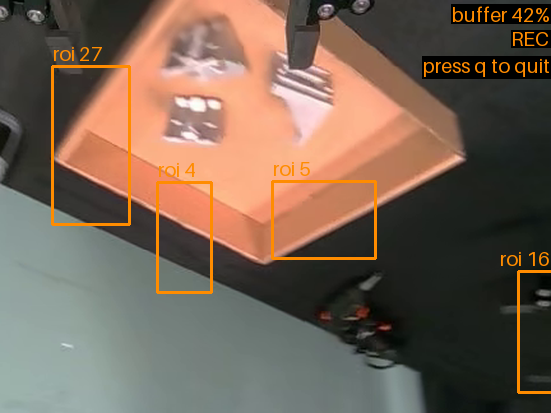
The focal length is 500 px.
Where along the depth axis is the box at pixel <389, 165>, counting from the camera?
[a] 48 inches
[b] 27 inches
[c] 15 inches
[c] 15 inches
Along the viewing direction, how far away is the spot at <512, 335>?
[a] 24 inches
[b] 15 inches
[a] 24 inches
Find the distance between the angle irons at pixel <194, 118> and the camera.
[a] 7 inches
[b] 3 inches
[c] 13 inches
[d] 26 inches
[c] 13 inches
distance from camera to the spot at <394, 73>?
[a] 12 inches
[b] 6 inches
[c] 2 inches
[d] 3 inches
[a] 12 inches
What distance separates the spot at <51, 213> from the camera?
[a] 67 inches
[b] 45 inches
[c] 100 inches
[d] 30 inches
[d] 30 inches
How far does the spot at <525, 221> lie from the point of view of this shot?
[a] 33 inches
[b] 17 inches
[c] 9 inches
[b] 17 inches
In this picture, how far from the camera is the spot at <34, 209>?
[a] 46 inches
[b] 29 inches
[b] 29 inches
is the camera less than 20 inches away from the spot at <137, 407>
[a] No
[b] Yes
[a] No
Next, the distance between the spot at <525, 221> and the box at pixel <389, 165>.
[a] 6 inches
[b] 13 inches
[a] 6 inches
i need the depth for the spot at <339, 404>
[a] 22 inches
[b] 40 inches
[b] 40 inches
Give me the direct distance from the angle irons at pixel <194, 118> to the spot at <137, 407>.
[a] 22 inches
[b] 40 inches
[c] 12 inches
[a] 22 inches
